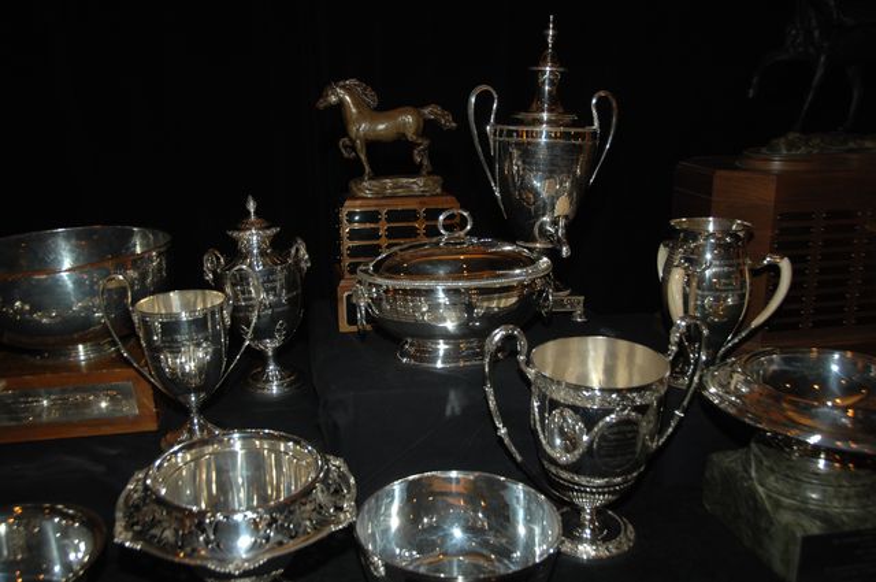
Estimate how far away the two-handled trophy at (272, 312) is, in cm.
159.0
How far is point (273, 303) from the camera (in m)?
1.52
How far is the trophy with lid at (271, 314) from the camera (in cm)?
159.0
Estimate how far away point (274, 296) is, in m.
1.52
